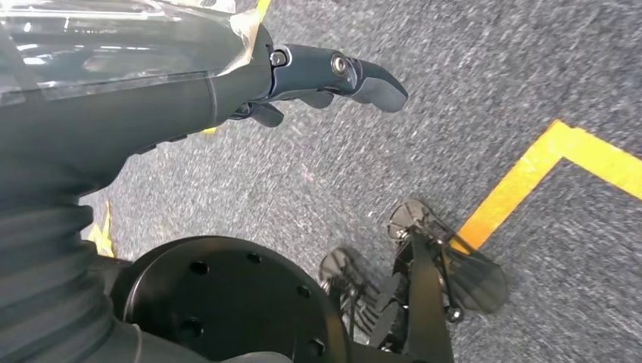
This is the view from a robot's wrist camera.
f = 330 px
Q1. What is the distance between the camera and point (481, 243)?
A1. approx. 38 centimetres

